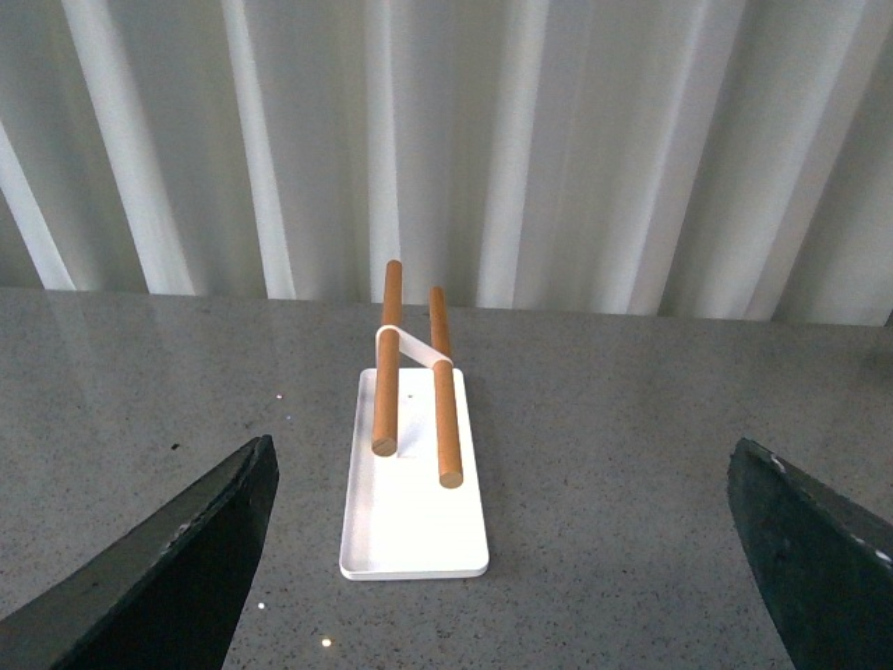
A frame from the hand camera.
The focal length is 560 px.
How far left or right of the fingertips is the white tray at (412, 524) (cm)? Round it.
Left by 3 centimeters

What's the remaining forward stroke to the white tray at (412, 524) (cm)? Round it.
22 centimeters

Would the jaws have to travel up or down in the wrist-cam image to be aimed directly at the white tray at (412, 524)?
Down

